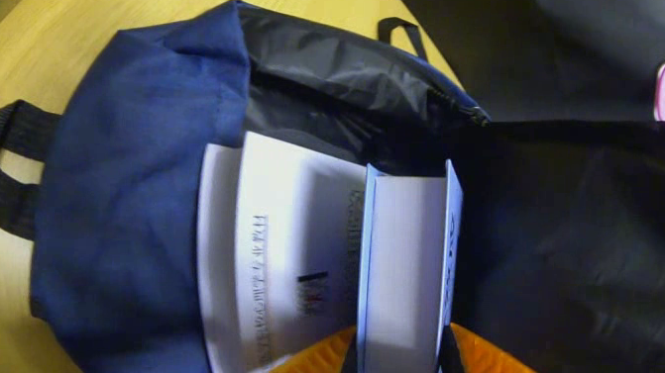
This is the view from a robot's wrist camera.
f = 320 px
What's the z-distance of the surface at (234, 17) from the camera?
152 mm.
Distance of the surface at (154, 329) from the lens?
129 mm.
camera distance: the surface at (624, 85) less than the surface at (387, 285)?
Nope.
